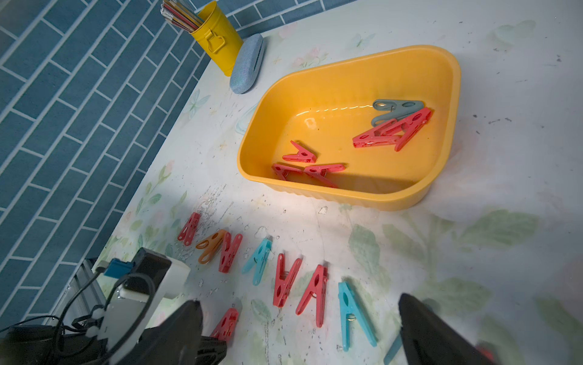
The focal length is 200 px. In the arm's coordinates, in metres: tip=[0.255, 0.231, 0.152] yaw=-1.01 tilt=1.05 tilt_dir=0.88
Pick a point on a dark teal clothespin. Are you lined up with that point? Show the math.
Dark teal clothespin: pixel (349, 304)
Going straight down, the gripper lands at: (363, 309)
Error right in the image ~ -0.012 m
Error up in the image ~ 0.004 m
Image right, in the arm's axes = (cos(yaw), sin(yaw)) = (cos(-1.01), sin(-1.01)) = (0.532, -0.847)
Image up, in the arm's axes = (-sin(yaw), cos(yaw)) = (0.847, 0.532)
Move = error right * image right + error up * image up = -0.012 * (0.532, -0.847) + 0.004 * (0.847, 0.532) = (-0.003, 0.012) m
Goal = tip + move = (0.255, 0.231) + (-0.003, 0.012) = (0.252, 0.243) m
Length of the move = sqrt((-0.003)**2 + 0.012**2) = 0.012 m
Lined up (within 0.02 m)? 0.012 < 0.02, so yes
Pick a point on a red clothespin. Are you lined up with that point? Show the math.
Red clothespin: pixel (316, 286)
Going straight down, the gripper lands at: (363, 309)
Error right in the image ~ -0.045 m
Error up in the image ~ 0.020 m
Image right, in the arm's axes = (cos(yaw), sin(yaw)) = (cos(-1.01), sin(-1.01)) = (0.532, -0.847)
Image up, in the arm's axes = (-sin(yaw), cos(yaw)) = (0.847, 0.532)
Move = error right * image right + error up * image up = -0.045 * (0.532, -0.847) + 0.020 * (0.847, 0.532) = (-0.007, 0.049) m
Goal = tip + move = (0.255, 0.231) + (-0.007, 0.049) = (0.248, 0.280) m
Length of the move = sqrt((-0.007)**2 + 0.049**2) = 0.049 m
Lined up (within 0.02 m)? 0.049 >= 0.02, so no
